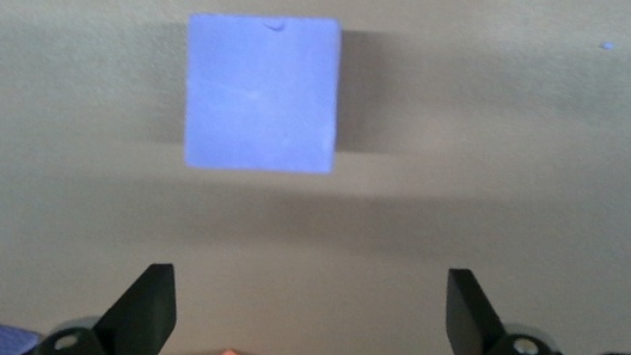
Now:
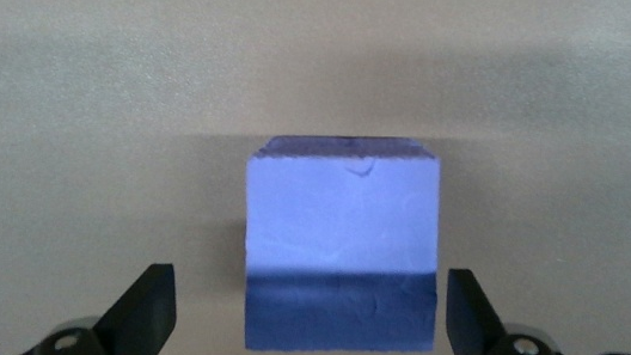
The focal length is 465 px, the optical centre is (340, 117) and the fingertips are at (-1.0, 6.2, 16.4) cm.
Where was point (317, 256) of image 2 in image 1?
[241, 93]
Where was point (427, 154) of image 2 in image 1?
[330, 17]
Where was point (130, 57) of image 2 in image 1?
out of view
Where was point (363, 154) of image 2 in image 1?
[280, 16]
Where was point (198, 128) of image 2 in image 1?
[161, 16]
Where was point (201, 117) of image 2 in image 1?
[164, 8]
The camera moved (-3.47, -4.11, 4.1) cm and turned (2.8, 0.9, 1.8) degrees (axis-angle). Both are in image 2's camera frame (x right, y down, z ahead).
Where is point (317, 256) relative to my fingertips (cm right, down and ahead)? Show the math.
Same point in image 1: (241, 93)
Lens distortion: small
Without the rotation = (241, 93) rotated by (-2.8, -0.9, -1.8) degrees = (233, 119)
Shift in y = 119 - 256 = -137 px
Pixels from centre = 119 - 117 = 2 px
Depth = (focal length * move down - pixels from centre * move ahead) / shift = (465 * (-4.11) - 2 * 4.1) / (-137) = (-1911.15 - 8.2) / (-137) = -1919.35 / (-137) = 14.0 cm
Right of the camera = (x - centre x) * depth / focal length = (317 - 340) * 14.0 / 465 = -0.7 cm
Down from the camera = (y - centre y) * depth / focal length = (256 - 117) * 14.0 / 465 = 4.2 cm
Offset = (right, down, depth) - fingertips = (-0.7, 4.2, 14.0) - (-1.0, 6.2, 16.4) = (0.3, -2.0, -2.4) cm
Would closing now pinch that exact spot? no
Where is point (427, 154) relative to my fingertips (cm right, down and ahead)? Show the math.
Same point in image 1: (330, 17)
Lens distortion: small
Without the rotation = (330, 17) rotated by (-2.8, -0.9, -1.8) degrees = (320, 41)
Shift in y = 41 - 154 = -113 px
Pixels from centre = 41 - 117 = -76 px
Depth = (focal length * move down - pixels from centre * move ahead) / shift = (465 * (-4.11) - (-76) * 4.1) / (-113) = (-1911.15 - (-311.6)) / (-113) = -1599.55 / (-113) = 14.2 cm
Right of the camera = (x - centre x) * depth / focal length = (427 - 340) * 14.2 / 465 = 2.7 cm
Down from the camera = (y - centre y) * depth / focal length = (154 - 117) * 14.2 / 465 = 1.1 cm
Offset = (right, down, depth) - fingertips = (2.7, 1.1, 14.2) - (-1.0, 6.2, 16.4) = (3.7, -5.1, -2.2) cm
Would closing now pinch that exact spot? no
